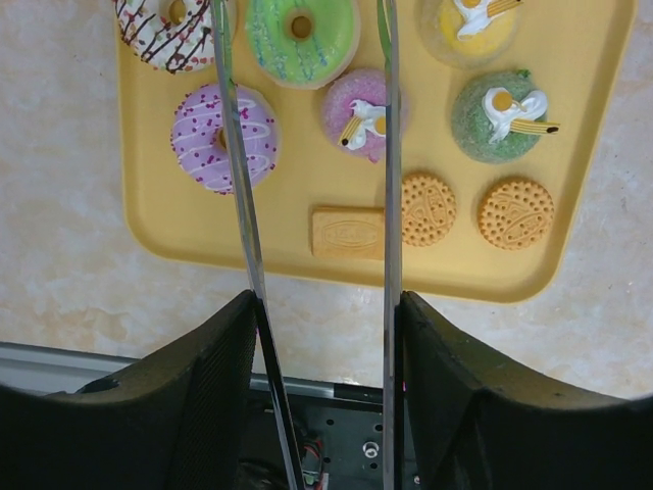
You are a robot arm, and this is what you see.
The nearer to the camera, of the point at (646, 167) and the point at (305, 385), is the point at (646, 167).
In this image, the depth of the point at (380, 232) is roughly 30.4 cm.
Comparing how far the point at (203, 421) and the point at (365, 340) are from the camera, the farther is the point at (365, 340).
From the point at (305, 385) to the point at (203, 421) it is 29.4 cm.
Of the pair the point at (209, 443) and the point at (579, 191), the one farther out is the point at (579, 191).
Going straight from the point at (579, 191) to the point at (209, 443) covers 28.3 cm.
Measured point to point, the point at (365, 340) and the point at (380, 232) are 9.4 cm apart.
